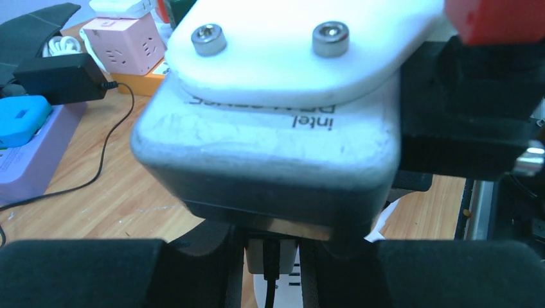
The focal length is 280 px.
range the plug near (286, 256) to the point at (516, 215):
22.4 cm.
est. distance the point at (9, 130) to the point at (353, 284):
35.3 cm.
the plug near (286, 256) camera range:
12.4 cm.
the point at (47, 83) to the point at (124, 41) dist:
9.2 cm.
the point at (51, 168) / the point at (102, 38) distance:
15.8 cm.
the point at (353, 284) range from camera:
4.9 cm.
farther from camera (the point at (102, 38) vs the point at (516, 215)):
The point at (102, 38).
